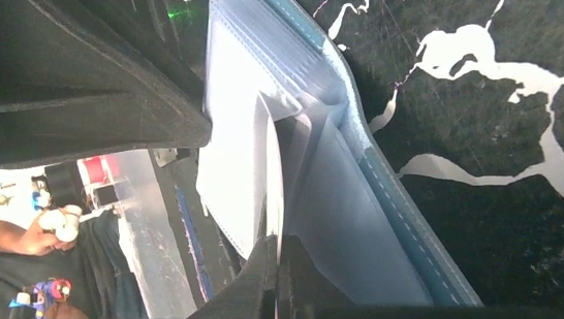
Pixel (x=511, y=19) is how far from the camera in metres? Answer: From the lens, pixel (x=511, y=19) is about 0.086m away.
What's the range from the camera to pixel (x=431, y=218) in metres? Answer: Measured from the camera, pixel (x=431, y=218) is 0.116m away.
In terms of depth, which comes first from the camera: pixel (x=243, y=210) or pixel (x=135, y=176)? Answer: Comparing pixel (x=243, y=210) with pixel (x=135, y=176), the nearer to the camera is pixel (x=243, y=210).
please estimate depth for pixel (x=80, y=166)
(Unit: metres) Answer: The depth at pixel (x=80, y=166) is 0.946m.
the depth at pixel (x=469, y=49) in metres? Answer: Seen from the camera, pixel (x=469, y=49) lies at a depth of 0.095m.
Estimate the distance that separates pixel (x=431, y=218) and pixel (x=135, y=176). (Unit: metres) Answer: The distance from pixel (x=431, y=218) to pixel (x=135, y=176) is 0.442m.
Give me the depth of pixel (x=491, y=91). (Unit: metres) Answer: The z-distance from the camera to pixel (x=491, y=91) is 0.093m.
